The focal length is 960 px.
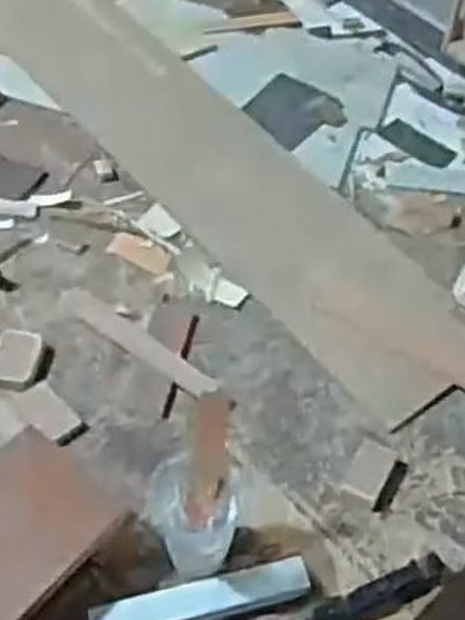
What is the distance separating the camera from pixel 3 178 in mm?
991

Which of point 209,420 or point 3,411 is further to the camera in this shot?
point 3,411

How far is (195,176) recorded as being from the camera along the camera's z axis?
1.012 m

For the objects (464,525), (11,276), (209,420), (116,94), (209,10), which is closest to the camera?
(209,420)

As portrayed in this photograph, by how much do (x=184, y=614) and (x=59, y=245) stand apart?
39.9 centimetres

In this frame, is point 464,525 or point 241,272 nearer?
point 464,525

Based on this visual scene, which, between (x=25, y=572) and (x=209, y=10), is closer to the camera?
(x=25, y=572)

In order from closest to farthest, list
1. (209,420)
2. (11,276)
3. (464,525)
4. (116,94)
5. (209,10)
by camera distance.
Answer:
1. (209,420)
2. (464,525)
3. (11,276)
4. (116,94)
5. (209,10)

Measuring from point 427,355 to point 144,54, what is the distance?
49.9cm

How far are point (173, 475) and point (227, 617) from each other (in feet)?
0.379

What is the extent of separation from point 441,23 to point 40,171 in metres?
0.553

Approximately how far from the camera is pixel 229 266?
3.073 ft

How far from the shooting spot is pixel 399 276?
0.932 metres

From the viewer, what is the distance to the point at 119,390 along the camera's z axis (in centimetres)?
84.4

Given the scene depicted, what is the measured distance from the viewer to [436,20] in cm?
120.8

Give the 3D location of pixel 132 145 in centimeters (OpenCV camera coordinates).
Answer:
(-10.8, -17.8, 103.5)

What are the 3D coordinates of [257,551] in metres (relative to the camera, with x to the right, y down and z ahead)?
(0.020, 0.192, 0.763)

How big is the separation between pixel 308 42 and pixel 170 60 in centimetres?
18.9

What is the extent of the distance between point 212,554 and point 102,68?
1.982 ft

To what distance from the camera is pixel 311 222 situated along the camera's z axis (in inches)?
38.30

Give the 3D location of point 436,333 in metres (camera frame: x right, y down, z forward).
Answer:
(0.191, 0.022, 0.894)

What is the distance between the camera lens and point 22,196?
0.983 m

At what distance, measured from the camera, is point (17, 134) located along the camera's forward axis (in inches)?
40.80
